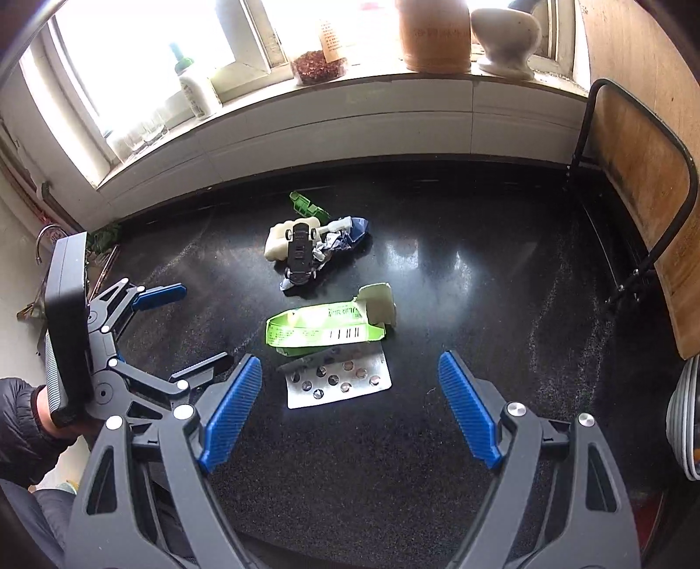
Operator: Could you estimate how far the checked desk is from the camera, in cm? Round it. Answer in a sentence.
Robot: I can't see the checked desk here.
Operator: Point to the cream foam block.
Robot: (280, 245)
Operator: Between the spot at (358, 419) and the spot at (327, 263), what's the distance, in cm? Round it. Answer in a sentence.
Robot: The estimated distance from the spot at (327, 263) to the spot at (358, 419) is 20cm.
